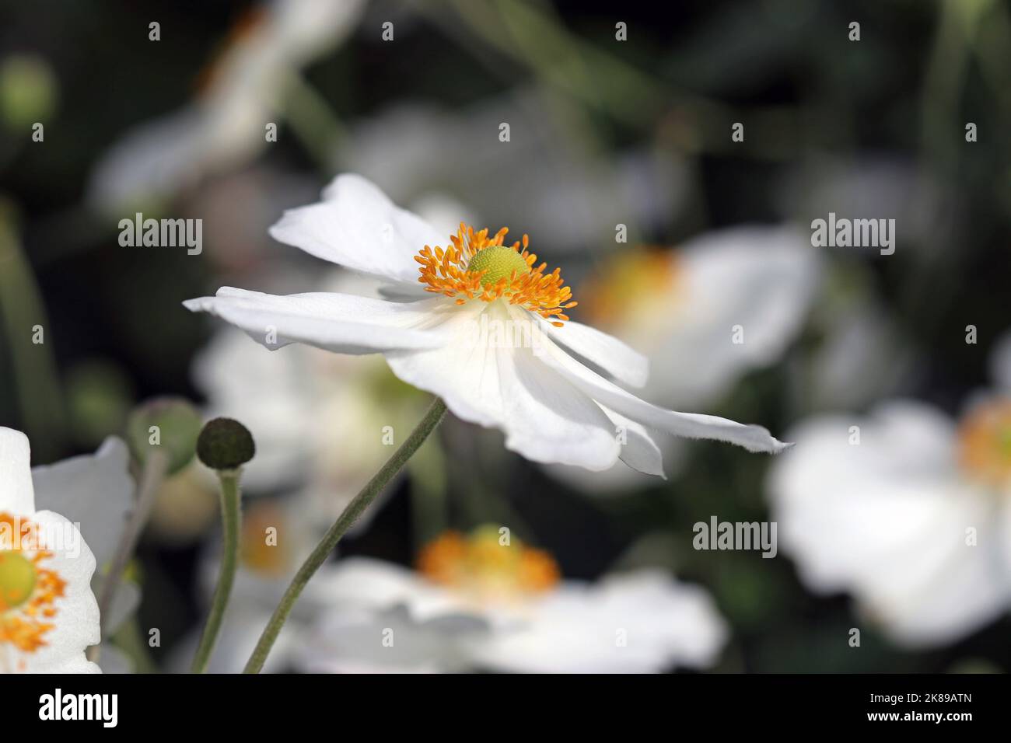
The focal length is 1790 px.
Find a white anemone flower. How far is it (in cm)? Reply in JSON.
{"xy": [472, 333], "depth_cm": 22.8}
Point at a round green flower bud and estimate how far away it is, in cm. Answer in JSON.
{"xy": [164, 430], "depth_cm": 21.6}
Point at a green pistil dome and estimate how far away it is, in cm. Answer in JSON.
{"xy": [498, 264], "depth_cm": 23.5}
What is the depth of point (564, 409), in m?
0.214
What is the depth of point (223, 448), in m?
0.202
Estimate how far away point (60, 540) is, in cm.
19.4
